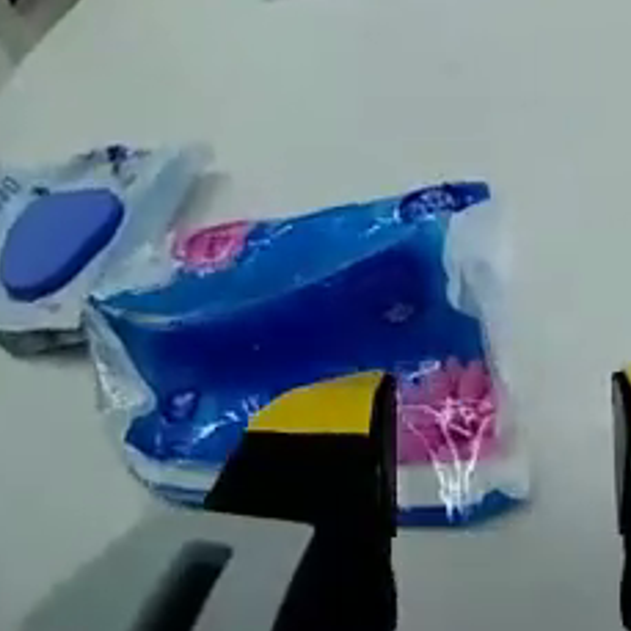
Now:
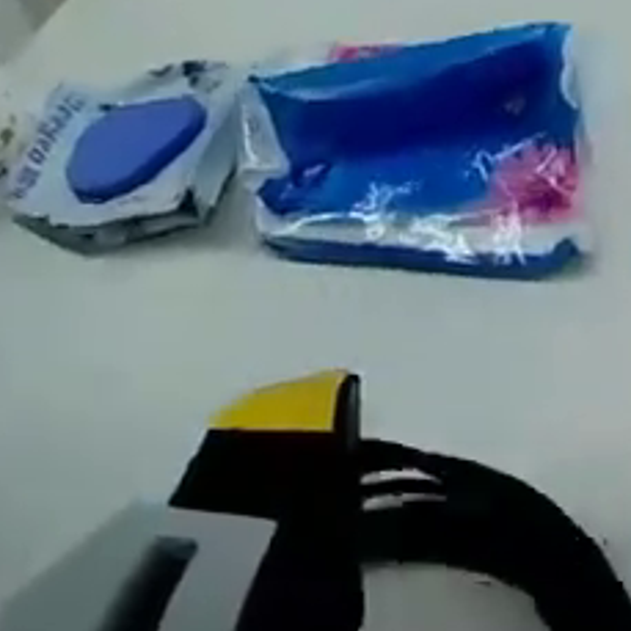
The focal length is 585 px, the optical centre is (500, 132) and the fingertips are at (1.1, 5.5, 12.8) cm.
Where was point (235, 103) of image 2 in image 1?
[147, 199]
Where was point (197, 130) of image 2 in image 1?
[114, 227]
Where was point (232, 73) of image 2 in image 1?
[150, 161]
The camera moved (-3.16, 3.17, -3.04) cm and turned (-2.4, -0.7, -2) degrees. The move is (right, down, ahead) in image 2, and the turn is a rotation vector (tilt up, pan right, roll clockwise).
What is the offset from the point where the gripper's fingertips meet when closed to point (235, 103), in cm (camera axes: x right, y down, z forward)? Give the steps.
Match in image 1: (147, 199)
Lens distortion: too large to triangulate
Depth by eye ≈ 26.7 cm
Right of the camera ≈ -13.0 cm
Down from the camera ≈ -1.4 cm
Offset = (right, down, depth) − fingertips = (-13.0, -1.4, 26.7) − (1.1, 5.5, 12.8) = (-14.1, -6.9, 13.9) cm
Would closing now pinch that exact spot? no
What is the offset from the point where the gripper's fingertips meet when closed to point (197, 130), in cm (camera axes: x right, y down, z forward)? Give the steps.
Match in image 1: (114, 227)
Lens distortion: too large to triangulate
Depth by eye ≈ 27.3 cm
Right of the camera ≈ -15.6 cm
Down from the camera ≈ -0.1 cm
Offset = (right, down, depth) − fingertips = (-15.6, -0.1, 27.3) − (1.1, 5.5, 12.8) = (-16.7, -5.6, 14.5) cm
Would closing now pinch that exact spot? no
